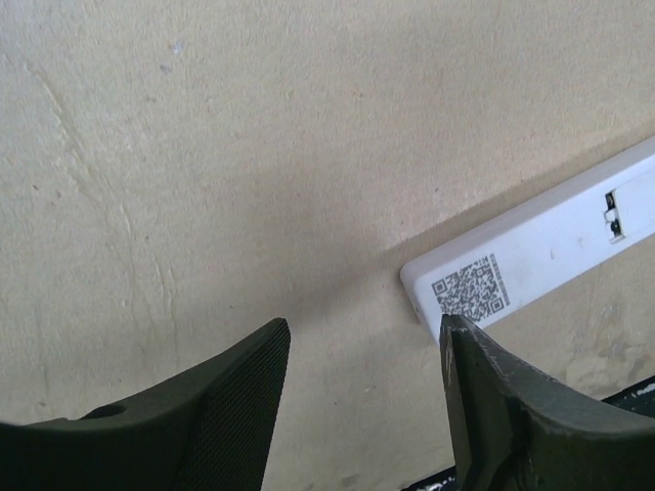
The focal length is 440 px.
Are the gripper and the black QR code located at [469, 291] aligned to within 2 centimeters?
[A] Yes
[B] No
B
The black QR code located at [469, 291]: still ahead of the fingertips after they advance 5 centimeters in the direction they face?
[A] Yes
[B] No
B
